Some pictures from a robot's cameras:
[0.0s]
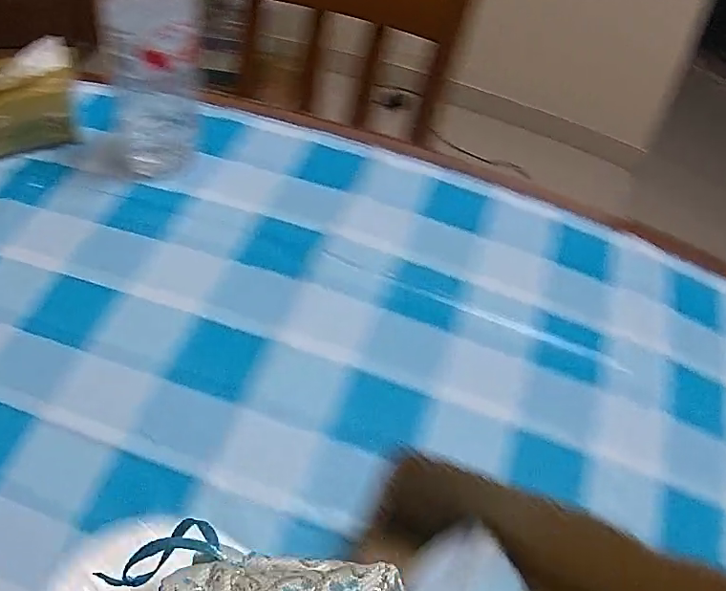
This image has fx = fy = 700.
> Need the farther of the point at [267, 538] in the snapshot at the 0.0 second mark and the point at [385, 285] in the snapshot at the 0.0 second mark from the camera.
The point at [385, 285] in the snapshot at the 0.0 second mark is further.
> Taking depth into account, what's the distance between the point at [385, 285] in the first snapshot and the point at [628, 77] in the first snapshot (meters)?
Looks like 1.789 m.
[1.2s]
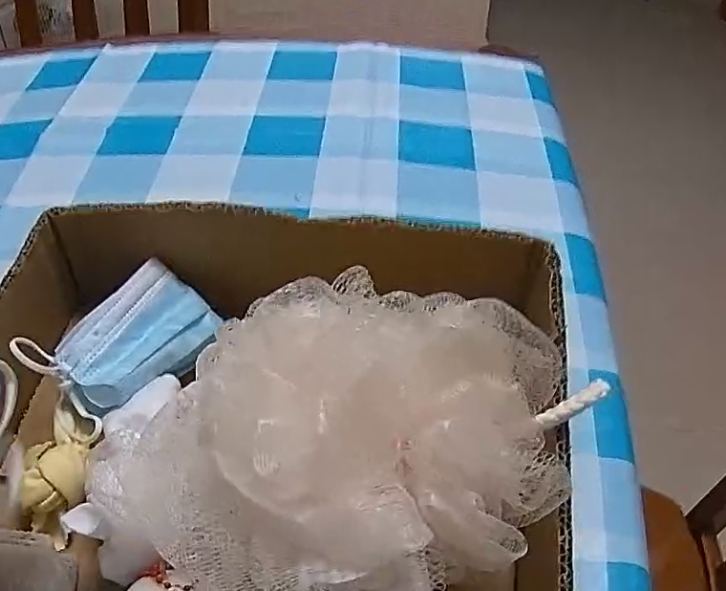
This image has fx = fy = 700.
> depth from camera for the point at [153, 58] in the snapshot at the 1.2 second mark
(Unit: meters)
It's about 0.614 m away.
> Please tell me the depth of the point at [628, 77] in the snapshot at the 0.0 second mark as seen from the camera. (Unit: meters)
1.979 m.
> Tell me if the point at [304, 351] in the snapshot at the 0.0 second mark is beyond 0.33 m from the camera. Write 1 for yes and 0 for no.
1
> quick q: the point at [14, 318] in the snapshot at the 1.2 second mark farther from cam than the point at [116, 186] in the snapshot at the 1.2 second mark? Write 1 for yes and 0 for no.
0
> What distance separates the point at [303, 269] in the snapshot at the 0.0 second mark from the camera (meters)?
The camera is 0.517 m from the point at [303, 269] in the snapshot at the 0.0 second mark.
